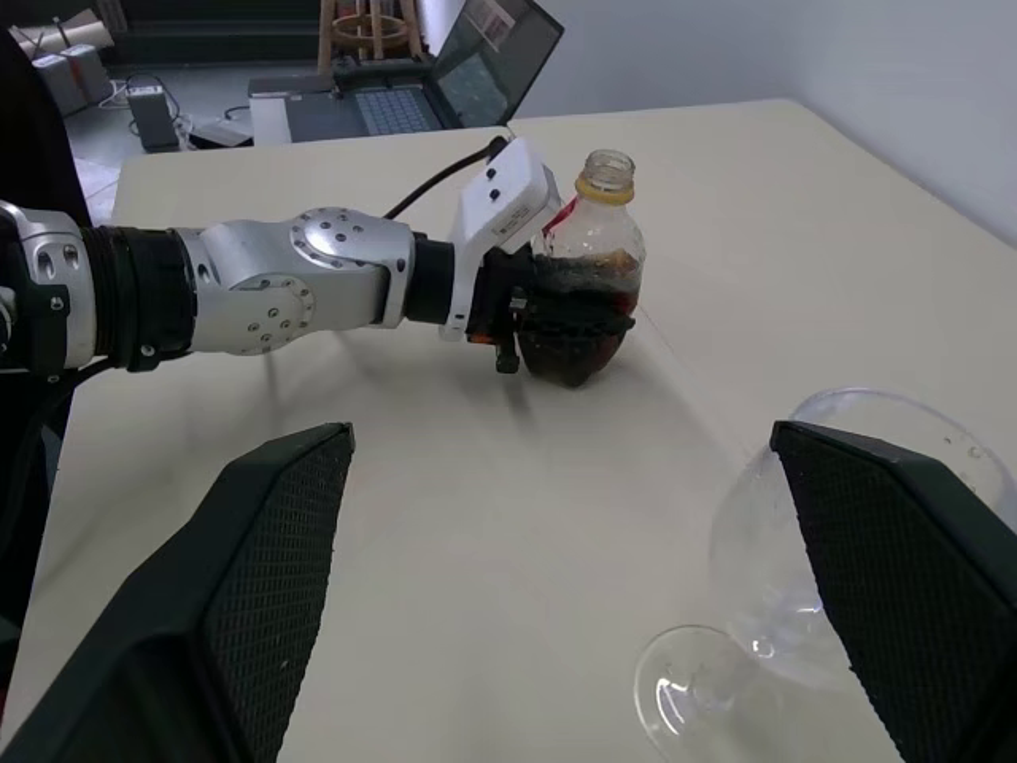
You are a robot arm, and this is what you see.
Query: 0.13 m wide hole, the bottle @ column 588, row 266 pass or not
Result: Yes.
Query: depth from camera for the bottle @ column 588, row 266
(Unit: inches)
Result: 14.4
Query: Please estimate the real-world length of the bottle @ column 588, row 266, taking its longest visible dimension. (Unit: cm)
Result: 15.1
